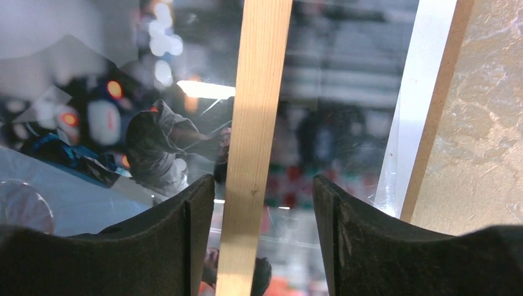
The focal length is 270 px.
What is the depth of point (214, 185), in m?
0.147
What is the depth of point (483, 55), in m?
0.135
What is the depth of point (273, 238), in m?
0.166
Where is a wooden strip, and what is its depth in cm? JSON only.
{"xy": [266, 12], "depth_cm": 11.3}
